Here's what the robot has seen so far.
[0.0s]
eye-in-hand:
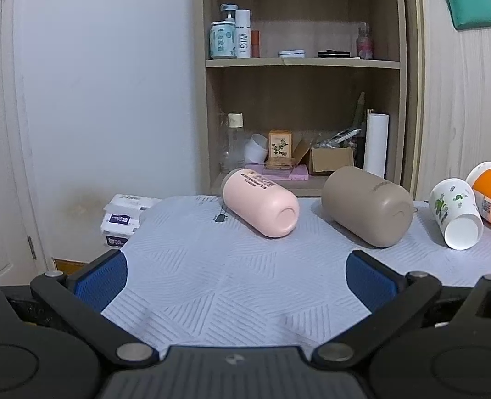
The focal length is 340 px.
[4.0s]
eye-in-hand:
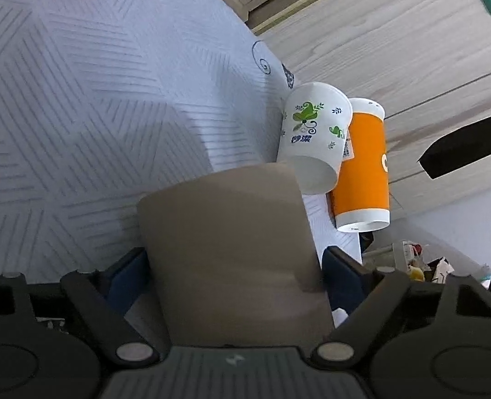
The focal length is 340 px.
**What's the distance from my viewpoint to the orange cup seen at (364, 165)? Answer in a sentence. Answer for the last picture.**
The range from the camera to the orange cup seen at (364, 165) is 34.1 centimeters.

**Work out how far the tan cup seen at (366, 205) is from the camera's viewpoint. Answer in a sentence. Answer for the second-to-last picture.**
The camera is separated from the tan cup seen at (366, 205) by 36.3 centimeters.

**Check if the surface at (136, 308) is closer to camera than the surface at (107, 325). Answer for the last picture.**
No.

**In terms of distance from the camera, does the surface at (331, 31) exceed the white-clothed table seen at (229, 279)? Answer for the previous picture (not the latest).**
Yes.

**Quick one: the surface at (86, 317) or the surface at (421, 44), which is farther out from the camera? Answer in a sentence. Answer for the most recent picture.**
Measured from the camera, the farther of the surface at (421, 44) and the surface at (86, 317) is the surface at (421, 44).

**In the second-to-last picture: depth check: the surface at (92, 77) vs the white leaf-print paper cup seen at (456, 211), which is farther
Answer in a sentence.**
From the camera's viewpoint, the farther of the surface at (92, 77) and the white leaf-print paper cup seen at (456, 211) is the surface at (92, 77).

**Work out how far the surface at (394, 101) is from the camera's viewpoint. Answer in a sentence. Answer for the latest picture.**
The distance from the camera to the surface at (394, 101) is 72.3 centimeters.

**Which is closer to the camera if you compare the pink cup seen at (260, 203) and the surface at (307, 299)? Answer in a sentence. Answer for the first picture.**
When the pink cup seen at (260, 203) and the surface at (307, 299) are compared by distance to the camera, the closer is the surface at (307, 299).

